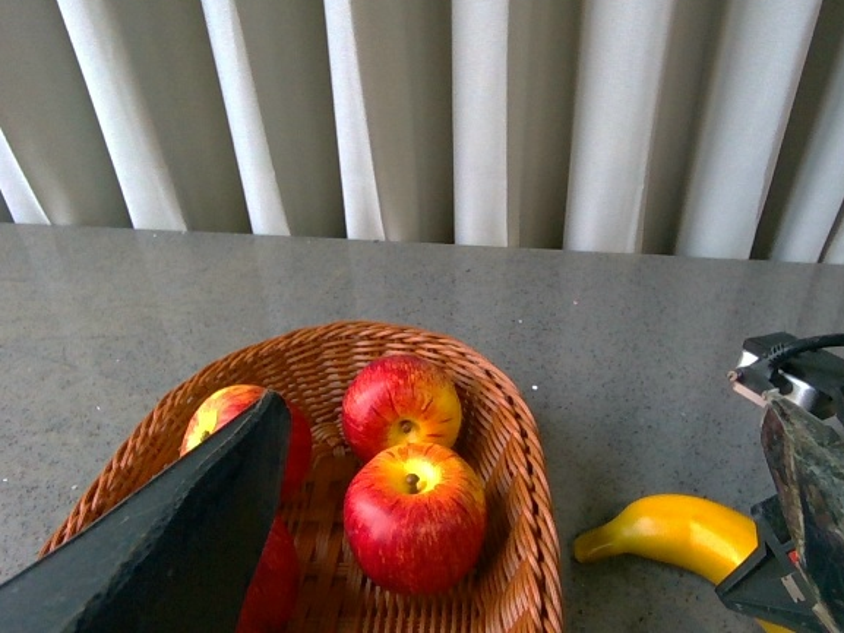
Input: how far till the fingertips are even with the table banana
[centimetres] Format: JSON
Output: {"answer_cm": 13.6}
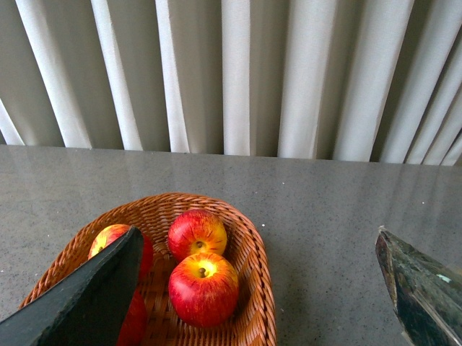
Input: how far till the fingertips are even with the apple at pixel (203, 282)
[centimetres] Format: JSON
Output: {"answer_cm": 10.8}
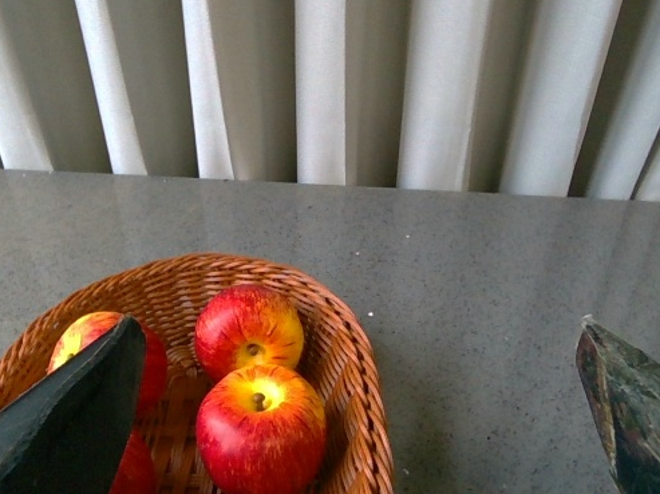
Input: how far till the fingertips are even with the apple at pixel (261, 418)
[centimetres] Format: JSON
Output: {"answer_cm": 11.0}
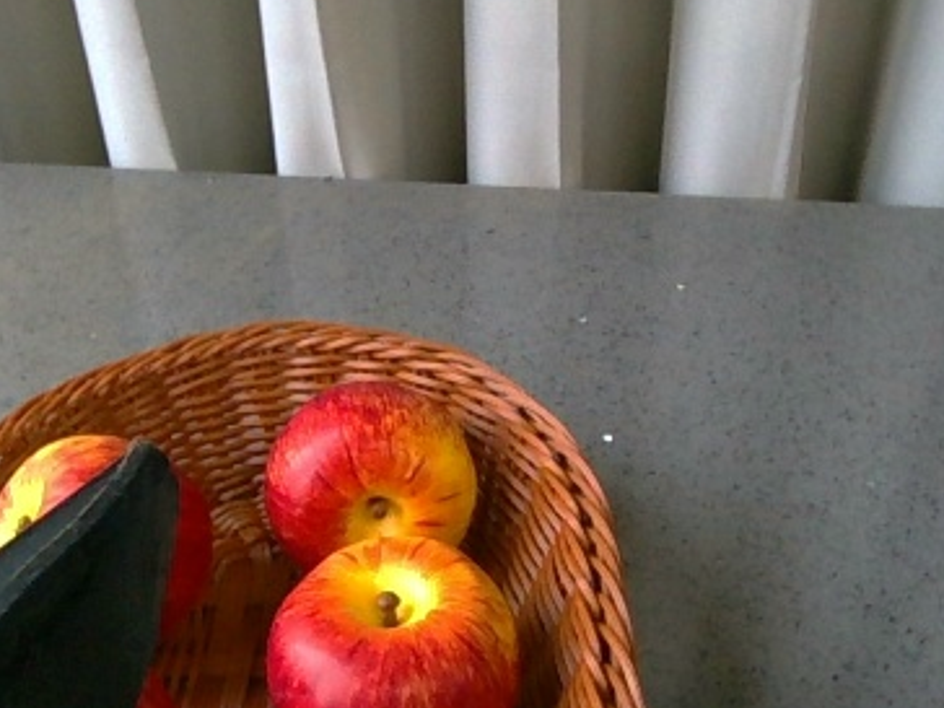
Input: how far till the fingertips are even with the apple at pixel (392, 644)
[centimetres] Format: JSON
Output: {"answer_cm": 10.9}
